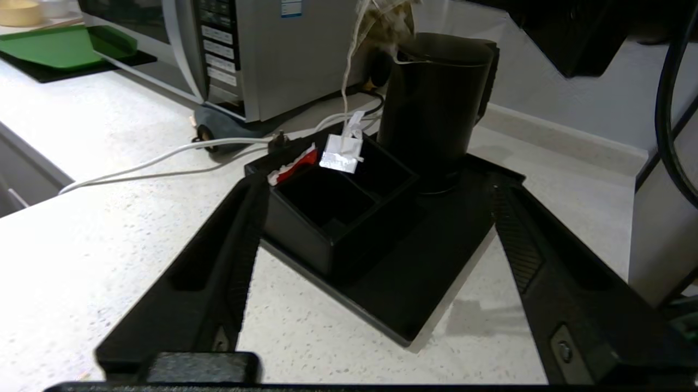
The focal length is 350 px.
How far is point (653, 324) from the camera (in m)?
0.074
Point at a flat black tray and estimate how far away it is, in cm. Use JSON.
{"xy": [435, 282], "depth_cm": 36.0}
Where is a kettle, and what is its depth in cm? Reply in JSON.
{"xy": [435, 109], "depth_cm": 42.2}
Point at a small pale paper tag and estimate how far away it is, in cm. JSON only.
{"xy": [341, 153], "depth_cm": 40.6}
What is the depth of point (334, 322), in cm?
32.7
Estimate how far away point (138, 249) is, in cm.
37.2
